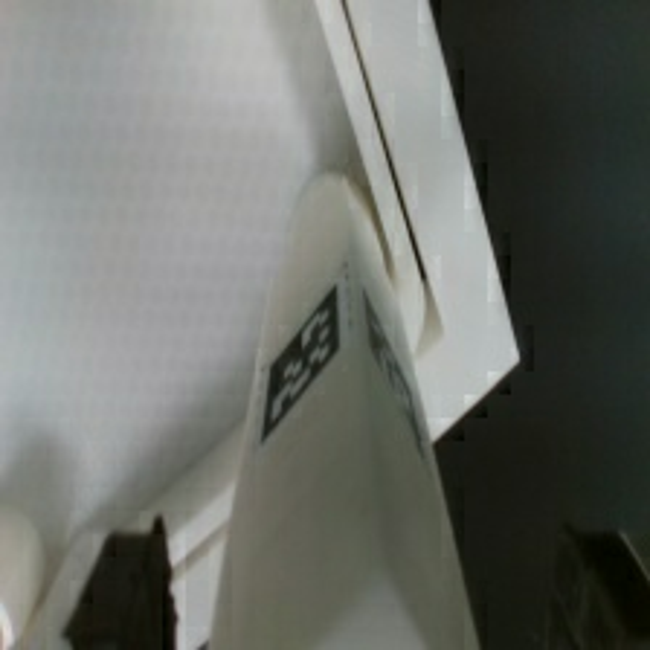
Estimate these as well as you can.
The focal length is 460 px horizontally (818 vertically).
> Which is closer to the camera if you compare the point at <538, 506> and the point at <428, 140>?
The point at <428, 140> is closer.
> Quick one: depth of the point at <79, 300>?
Close to 7.0 inches.
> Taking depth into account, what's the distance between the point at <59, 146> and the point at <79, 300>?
Just about 1.3 inches.
